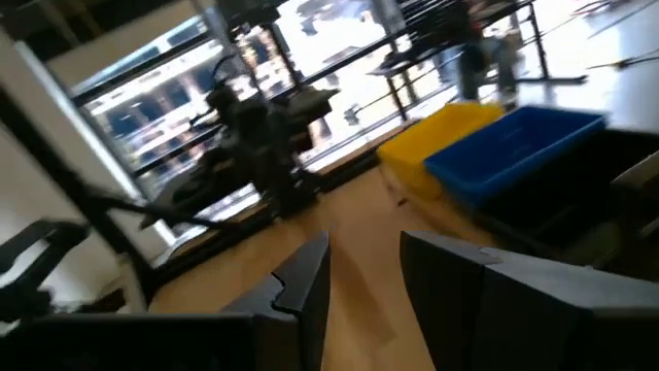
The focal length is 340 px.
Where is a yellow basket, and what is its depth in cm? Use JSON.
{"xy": [460, 117], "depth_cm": 53.4}
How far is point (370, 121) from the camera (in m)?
3.751
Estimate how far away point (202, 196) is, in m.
1.052
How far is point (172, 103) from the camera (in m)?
3.296
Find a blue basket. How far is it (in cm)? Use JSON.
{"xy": [479, 165], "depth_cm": 41.8}
